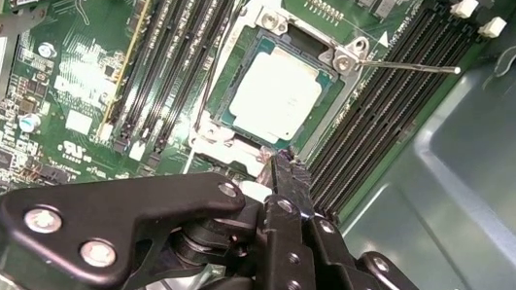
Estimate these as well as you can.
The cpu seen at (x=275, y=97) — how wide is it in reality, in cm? 4.3 centimeters
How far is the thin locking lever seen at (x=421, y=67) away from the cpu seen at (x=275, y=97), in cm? 7.9 centimeters
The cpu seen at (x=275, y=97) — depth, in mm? 217 millimeters
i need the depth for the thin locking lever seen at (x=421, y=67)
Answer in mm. 165 millimeters
